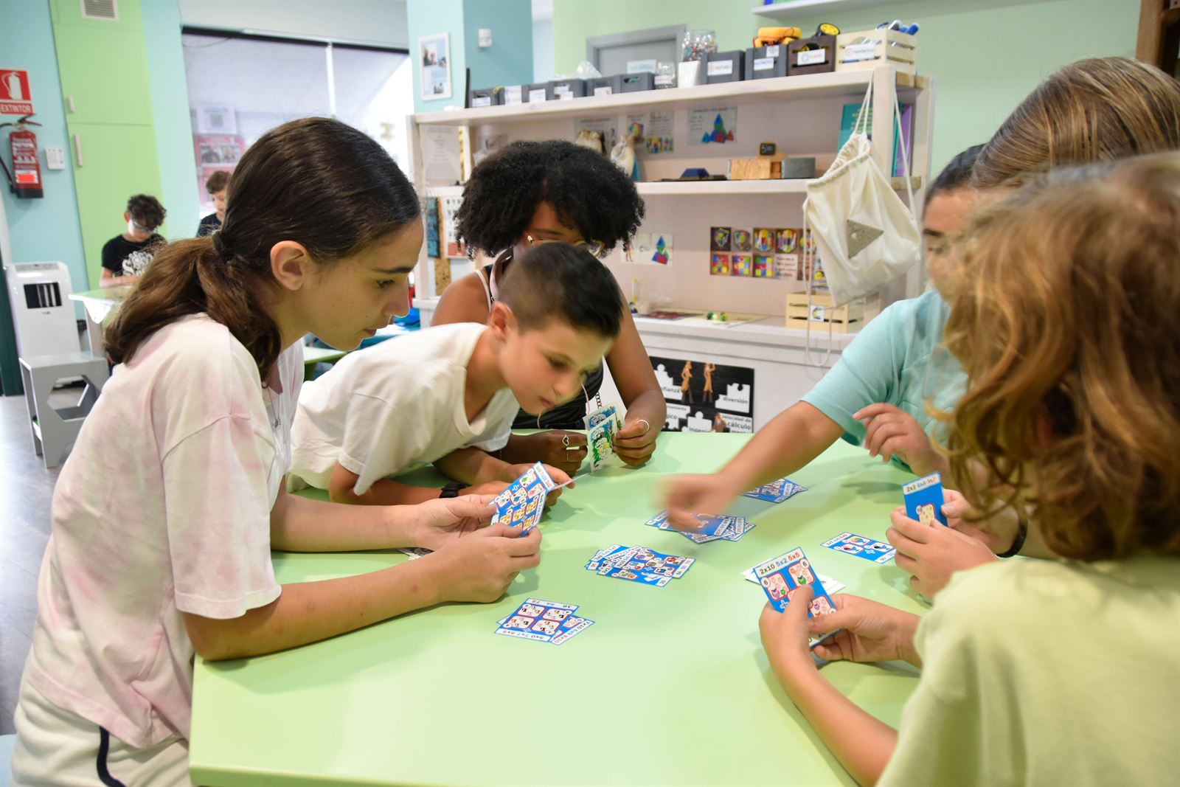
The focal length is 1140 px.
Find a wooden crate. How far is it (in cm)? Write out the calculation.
Position in the image: (830, 312)
Opposite edges: (788, 312), (879, 313)
Span in the image = sqrt((879 - 788)**2 + (313 - 312)**2) = 91 px
True span ~ 23.5 cm
Depth = focal length * true span / span in the image = 1140 * 23.5 / 91 = 294.4 cm
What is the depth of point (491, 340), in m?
1.705
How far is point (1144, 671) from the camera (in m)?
0.998
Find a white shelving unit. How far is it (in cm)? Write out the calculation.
Position in the image: (717, 202)
Opposite edges: (419, 191), (918, 202)
Span in the image = sqrt((918 - 419)**2 + (202 - 191)**2) = 499 px
True span ~ 137.0 cm
Depth = focal length * true span / span in the image = 1140 * 137.0 / 499 = 313.0 cm
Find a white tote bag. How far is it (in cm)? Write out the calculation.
Position in the image: (858, 222)
Opposite edges: (825, 361), (870, 82)
Span in the image = sqrt((870 - 825)**2 + (361 - 82)**2) = 283 px
True span ~ 66.2 cm
Depth = focal length * true span / span in the image = 1140 * 66.2 / 283 = 266.7 cm
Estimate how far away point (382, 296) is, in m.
1.491
